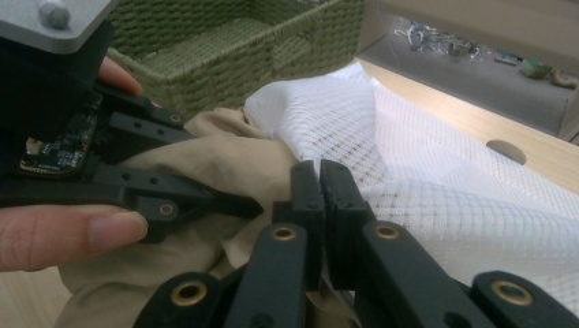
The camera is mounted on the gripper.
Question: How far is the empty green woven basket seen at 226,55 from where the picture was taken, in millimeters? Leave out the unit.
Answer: 286

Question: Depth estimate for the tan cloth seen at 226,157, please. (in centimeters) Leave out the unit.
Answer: 12.2

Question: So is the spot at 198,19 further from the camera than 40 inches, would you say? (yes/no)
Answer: No

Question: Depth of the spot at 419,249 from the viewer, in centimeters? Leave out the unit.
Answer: 6.3

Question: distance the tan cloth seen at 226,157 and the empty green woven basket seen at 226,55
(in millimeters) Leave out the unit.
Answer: 197

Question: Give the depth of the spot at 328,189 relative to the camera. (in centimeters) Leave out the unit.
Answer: 8.7

